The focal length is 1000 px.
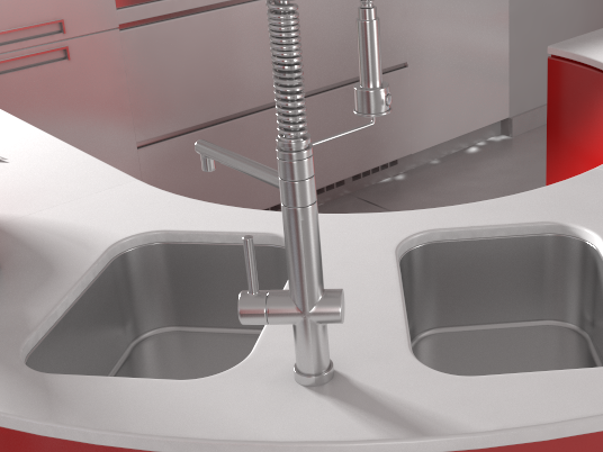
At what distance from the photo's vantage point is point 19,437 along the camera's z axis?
1.23m

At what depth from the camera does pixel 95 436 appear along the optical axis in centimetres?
118

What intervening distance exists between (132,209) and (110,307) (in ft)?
0.67

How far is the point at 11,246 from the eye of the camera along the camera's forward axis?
165cm

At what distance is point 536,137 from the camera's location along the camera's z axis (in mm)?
4364

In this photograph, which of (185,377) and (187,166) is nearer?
(185,377)

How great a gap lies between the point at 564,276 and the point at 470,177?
2452 millimetres

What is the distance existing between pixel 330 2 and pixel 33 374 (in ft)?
8.21

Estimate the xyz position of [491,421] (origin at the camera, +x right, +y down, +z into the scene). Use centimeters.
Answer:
(21, 22, 112)

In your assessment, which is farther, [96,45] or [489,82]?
[489,82]

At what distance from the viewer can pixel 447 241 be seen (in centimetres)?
158

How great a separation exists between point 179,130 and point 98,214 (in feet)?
5.36

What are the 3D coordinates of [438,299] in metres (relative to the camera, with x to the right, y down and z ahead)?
(0.22, 0.12, 1.63)

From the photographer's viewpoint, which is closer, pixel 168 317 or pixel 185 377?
pixel 185 377

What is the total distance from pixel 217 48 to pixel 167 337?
5.89 feet

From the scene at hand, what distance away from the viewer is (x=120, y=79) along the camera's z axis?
124 inches

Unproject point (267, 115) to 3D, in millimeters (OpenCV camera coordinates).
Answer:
(-121, -392, 3535)

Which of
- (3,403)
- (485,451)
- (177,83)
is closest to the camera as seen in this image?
(485,451)

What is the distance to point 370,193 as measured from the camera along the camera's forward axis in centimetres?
394

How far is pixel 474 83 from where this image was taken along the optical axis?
416cm

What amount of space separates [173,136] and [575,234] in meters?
2.01

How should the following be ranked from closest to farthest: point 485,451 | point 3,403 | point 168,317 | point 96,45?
point 485,451 → point 3,403 → point 168,317 → point 96,45

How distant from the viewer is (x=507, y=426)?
3.64 feet
